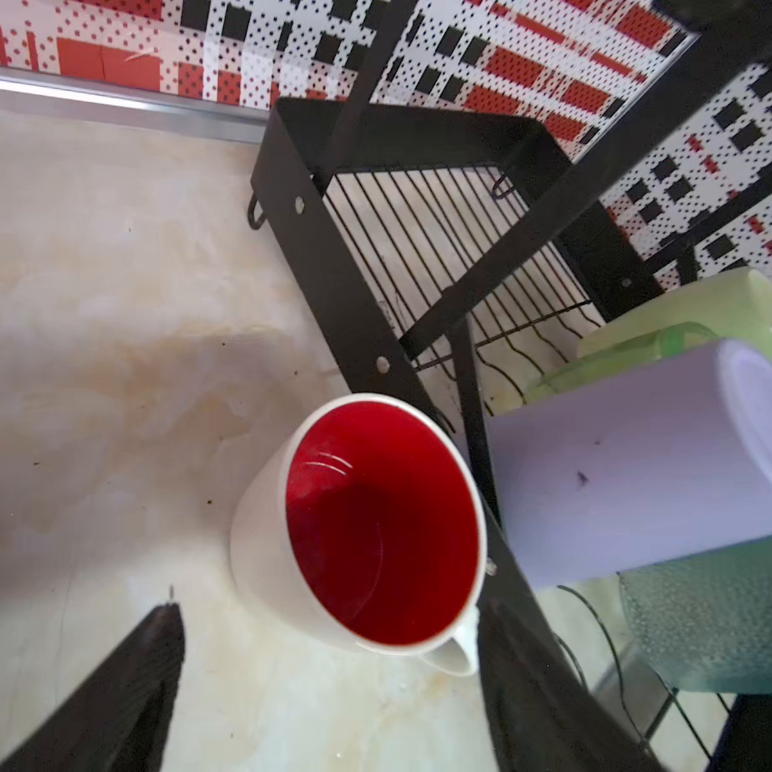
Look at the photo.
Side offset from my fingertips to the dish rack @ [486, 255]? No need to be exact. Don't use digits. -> Right by two inches
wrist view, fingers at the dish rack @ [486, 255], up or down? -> Up
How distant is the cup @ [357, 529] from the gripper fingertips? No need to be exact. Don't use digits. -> Five inches
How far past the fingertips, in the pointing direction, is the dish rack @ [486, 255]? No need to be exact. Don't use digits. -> Four inches
